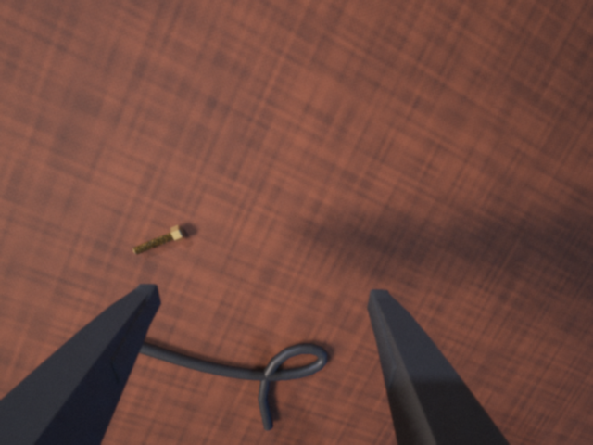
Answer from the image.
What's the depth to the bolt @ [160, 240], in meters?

Approximately 0.186 meters

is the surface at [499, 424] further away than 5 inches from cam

Yes

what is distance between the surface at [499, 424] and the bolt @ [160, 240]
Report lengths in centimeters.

Approximately 28.4 centimeters

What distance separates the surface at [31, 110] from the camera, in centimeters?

Approximately 17.1 centimeters

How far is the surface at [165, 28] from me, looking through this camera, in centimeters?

Approximately 17.1 centimeters

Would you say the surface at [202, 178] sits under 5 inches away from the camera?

No

